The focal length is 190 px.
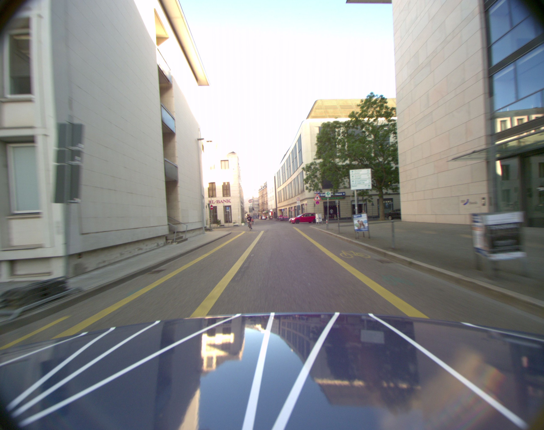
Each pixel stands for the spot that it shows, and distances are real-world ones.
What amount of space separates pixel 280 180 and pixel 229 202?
35878mm

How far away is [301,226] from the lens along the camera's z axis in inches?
923

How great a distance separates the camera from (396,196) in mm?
34502

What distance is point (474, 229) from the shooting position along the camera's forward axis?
4.05 m

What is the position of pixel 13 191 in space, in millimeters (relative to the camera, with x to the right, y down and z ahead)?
(-7193, -702, 5290)

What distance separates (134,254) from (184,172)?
7.62 m

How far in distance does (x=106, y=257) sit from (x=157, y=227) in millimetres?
3288

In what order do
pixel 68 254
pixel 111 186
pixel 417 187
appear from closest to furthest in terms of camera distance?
pixel 68 254 < pixel 111 186 < pixel 417 187

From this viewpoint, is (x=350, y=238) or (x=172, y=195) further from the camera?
(x=172, y=195)

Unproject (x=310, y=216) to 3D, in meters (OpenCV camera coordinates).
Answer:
(5.51, -0.07, 28.07)

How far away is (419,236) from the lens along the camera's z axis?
9480mm

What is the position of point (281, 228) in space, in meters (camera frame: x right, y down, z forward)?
(0.91, 1.25, 21.13)

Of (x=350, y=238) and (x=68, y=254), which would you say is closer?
(x=68, y=254)

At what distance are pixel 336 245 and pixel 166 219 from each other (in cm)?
957

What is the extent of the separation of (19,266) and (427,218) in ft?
66.2

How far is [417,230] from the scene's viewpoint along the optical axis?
11.3m

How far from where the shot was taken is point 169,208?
1286 centimetres

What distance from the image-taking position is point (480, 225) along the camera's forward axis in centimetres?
392

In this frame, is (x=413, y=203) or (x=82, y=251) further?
(x=413, y=203)

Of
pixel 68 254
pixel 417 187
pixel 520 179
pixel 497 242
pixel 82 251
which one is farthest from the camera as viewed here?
pixel 417 187

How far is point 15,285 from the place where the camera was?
16.9ft

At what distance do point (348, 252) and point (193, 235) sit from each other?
12.1 m

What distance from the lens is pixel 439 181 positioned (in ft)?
41.4
